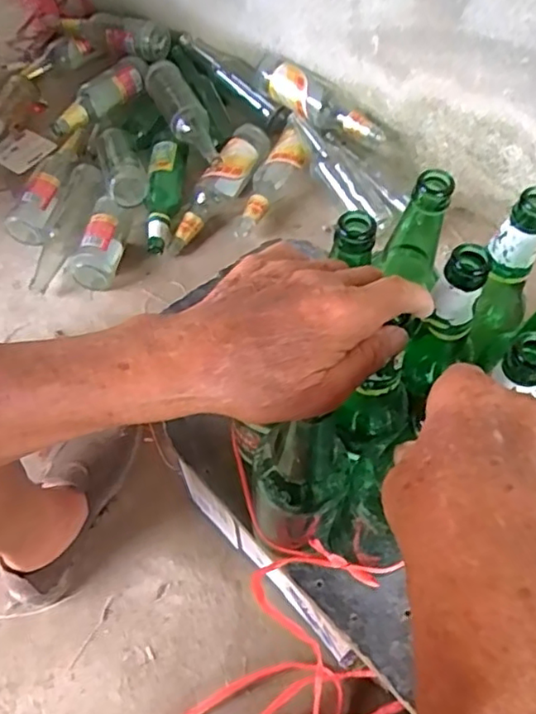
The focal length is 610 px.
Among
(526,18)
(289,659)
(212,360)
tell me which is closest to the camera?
(212,360)

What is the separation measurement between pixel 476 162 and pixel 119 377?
911 millimetres

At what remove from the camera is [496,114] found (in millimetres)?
937

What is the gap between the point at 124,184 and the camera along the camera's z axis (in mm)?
1010

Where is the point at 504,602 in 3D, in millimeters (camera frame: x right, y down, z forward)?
(73, 76, 192)

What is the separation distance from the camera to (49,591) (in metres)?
0.735

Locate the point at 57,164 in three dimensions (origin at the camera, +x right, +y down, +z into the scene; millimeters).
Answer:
(-406, -370, 1162)

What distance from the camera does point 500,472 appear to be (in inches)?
8.99

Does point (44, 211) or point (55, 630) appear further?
point (44, 211)

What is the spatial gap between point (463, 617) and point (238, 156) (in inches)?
37.97

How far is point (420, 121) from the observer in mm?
1032

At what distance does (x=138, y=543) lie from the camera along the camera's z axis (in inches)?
31.03

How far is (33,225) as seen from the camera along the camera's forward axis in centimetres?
105.5

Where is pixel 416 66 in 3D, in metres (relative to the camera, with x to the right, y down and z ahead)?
(0.233, -0.458, 0.968)

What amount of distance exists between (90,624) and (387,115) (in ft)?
2.982

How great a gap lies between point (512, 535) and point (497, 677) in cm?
4.7

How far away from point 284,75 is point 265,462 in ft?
2.962

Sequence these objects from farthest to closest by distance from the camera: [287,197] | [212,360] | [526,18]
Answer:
[287,197] → [526,18] → [212,360]

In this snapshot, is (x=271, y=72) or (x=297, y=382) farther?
(x=271, y=72)

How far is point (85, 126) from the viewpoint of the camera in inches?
44.94

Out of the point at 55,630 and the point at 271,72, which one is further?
the point at 271,72

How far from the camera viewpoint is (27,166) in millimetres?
1228
